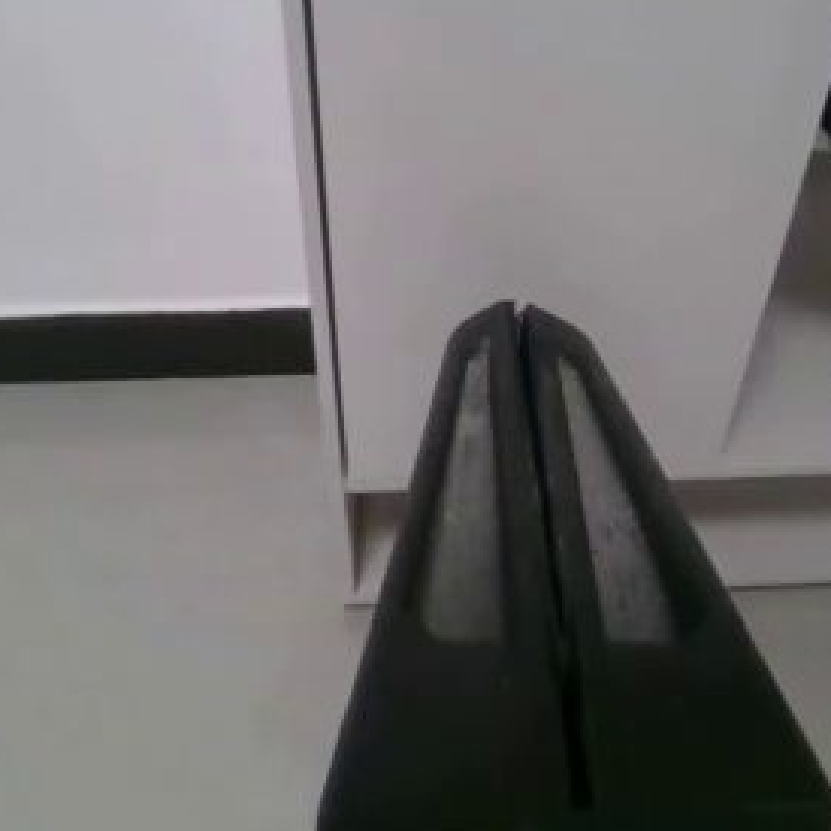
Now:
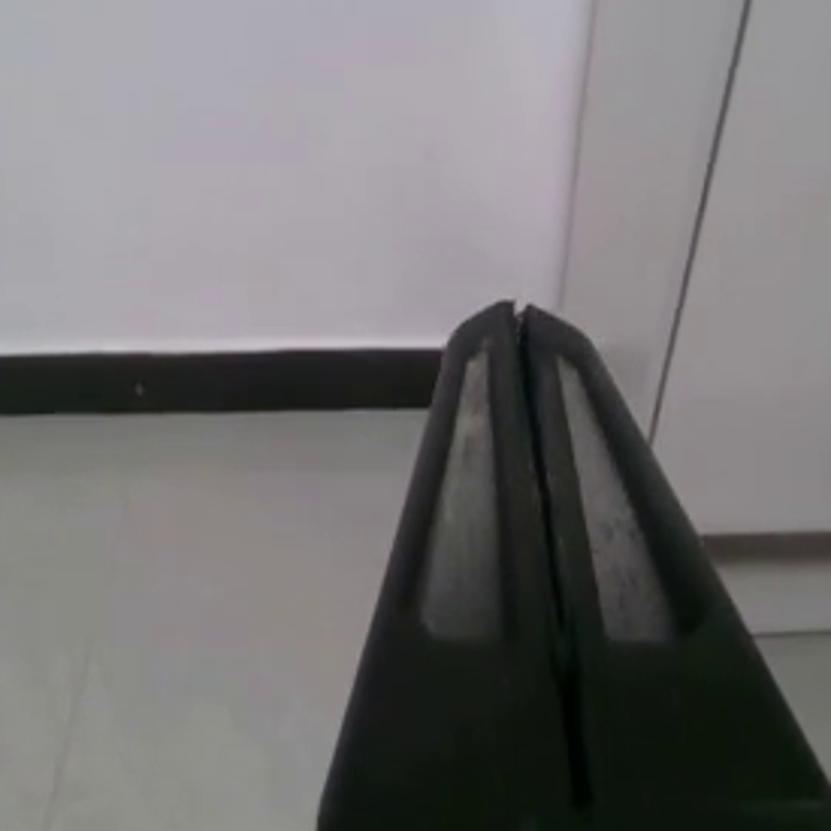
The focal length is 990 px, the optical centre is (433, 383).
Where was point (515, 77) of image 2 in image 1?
[239, 17]
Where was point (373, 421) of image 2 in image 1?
[161, 390]
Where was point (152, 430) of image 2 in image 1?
out of view
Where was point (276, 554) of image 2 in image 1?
[25, 522]
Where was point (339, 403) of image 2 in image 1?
[117, 370]
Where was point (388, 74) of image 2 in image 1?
[105, 16]
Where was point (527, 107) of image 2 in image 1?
[258, 50]
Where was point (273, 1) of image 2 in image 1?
out of view
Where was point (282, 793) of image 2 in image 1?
out of view
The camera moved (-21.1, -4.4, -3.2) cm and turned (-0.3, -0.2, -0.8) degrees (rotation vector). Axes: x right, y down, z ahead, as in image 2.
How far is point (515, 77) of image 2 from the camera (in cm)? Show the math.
Same point in image 1: (239, 17)
Lens distortion: small
Without the rotation = (239, 17) rotated by (0.3, 0.2, 0.8) degrees = (247, 9)
Disparity in x = 247 − 515 = -268 px
Pixels from centre = 247 − 433 = -186 px
Depth = (focal length × move right − pixels from centre × move ahead) ÷ disparity = (990 × (-21.1) − (-186) × (-3.2)) ÷ (-268) = (-20889 − 595.2) ÷ (-268) = -21484.2 ÷ (-268) = 80.2 cm
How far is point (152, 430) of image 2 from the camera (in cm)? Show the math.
Same point in image 1: out of view, so can't triangulate
Estimated depth ≈ 98.6 cm
